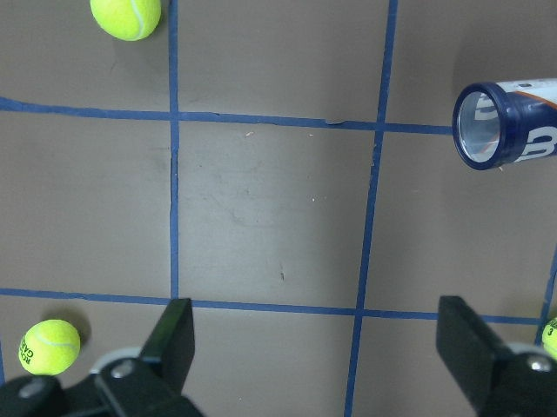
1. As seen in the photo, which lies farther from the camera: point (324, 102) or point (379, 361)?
point (379, 361)
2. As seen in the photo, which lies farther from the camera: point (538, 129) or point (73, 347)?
point (73, 347)
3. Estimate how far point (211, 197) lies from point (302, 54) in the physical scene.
19.5 cm
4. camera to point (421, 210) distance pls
49.1 cm
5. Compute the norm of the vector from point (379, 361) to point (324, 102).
34.3 cm
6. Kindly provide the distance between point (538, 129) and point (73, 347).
55.5 cm
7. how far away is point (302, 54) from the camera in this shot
45.1 cm
